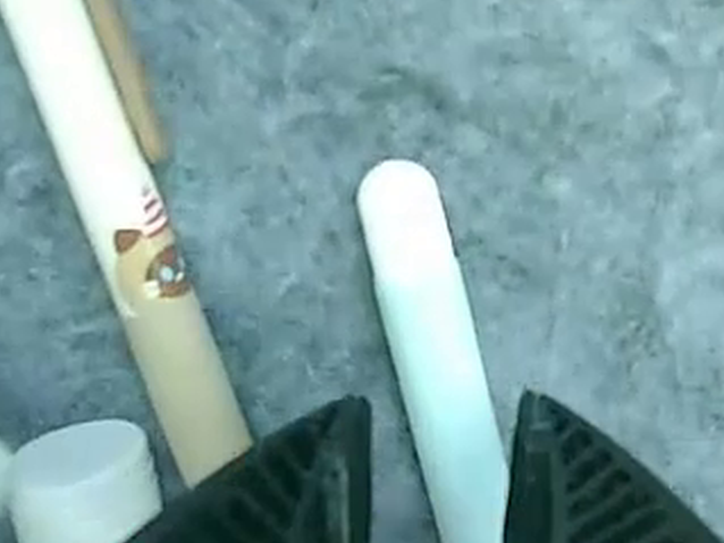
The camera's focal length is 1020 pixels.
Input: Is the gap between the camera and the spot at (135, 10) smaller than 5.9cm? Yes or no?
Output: No
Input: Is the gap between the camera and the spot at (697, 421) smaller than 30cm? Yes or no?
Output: Yes
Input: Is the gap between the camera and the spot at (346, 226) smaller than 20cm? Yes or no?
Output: Yes
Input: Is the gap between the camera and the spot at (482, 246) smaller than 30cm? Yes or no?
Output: Yes
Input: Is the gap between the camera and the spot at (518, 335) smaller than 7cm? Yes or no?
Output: No
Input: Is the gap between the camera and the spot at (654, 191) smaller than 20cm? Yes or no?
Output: Yes
